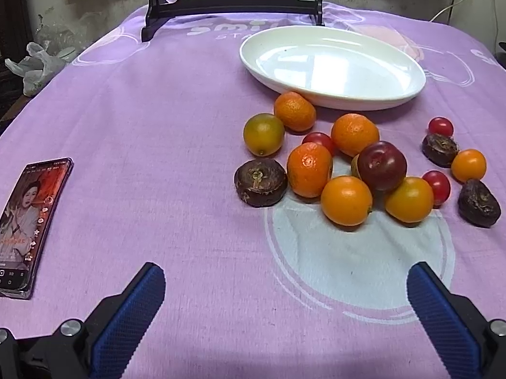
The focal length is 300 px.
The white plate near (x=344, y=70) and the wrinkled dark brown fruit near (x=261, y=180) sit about 25.2 cm from each other.
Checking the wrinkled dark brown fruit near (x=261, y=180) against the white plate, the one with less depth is the wrinkled dark brown fruit.
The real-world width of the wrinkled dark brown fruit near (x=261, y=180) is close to 4.1 cm.
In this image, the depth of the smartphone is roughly 21.8 cm.
